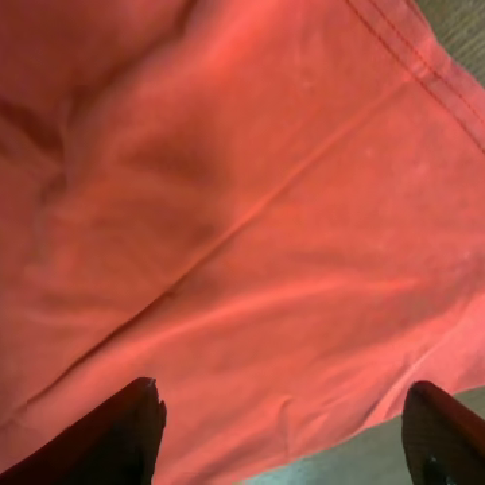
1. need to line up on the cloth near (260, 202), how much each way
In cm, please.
1.0 cm left; 0.9 cm up
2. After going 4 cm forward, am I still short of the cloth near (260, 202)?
yes
